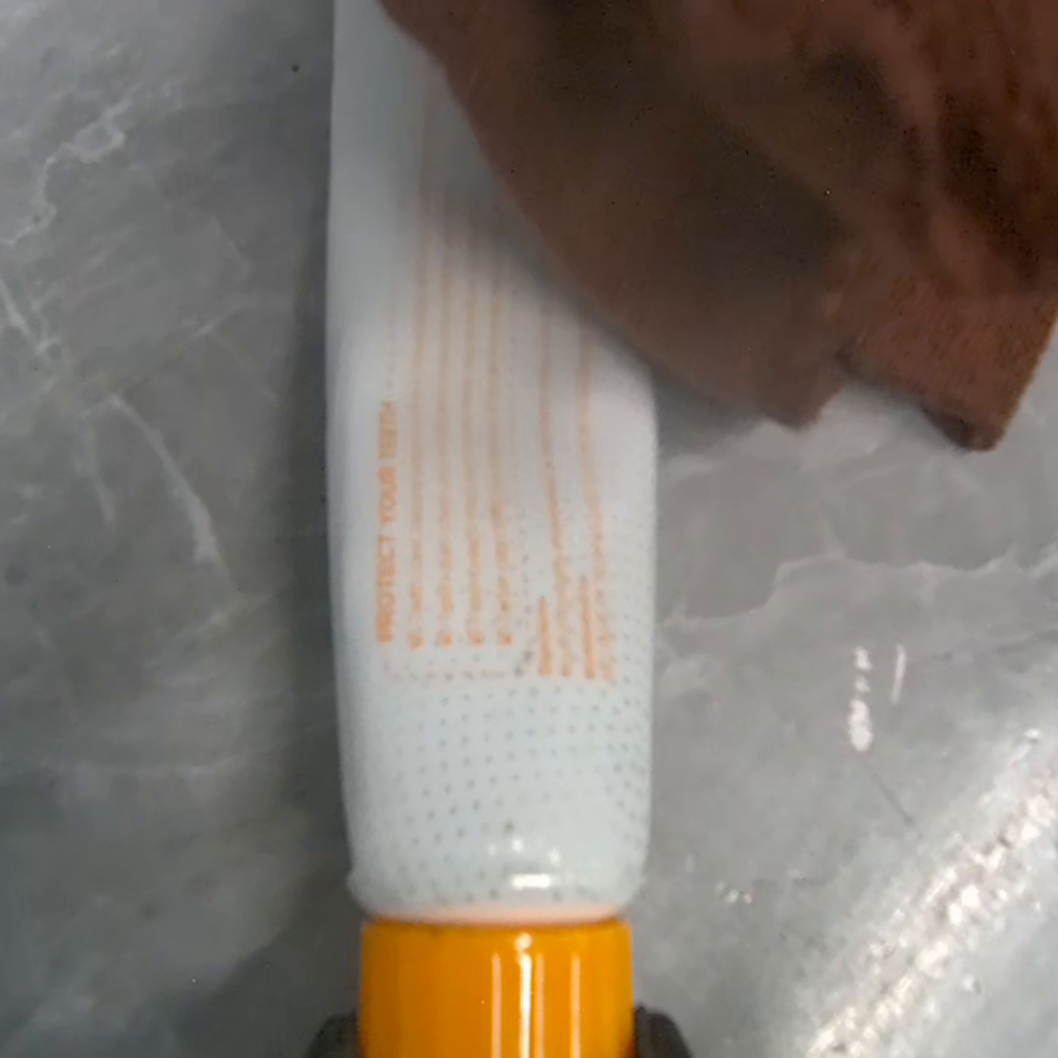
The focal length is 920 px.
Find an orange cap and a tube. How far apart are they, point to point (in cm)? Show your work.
Orange cap: pixel (496, 1006), depth ≈ 8.8 cm
Tube: pixel (488, 398), depth ≈ 10.9 cm
Difference across the image ≈ 5.7 cm
Depth difference = 10.9 - 8.8 = 2.1 cm
Total distance = √(difference across the image² + depth difference²) = √(5.7² + 2.1²) = 6.1 cm
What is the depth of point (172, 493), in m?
0.12
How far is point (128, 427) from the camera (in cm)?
12.7
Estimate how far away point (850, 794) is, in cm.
11.7
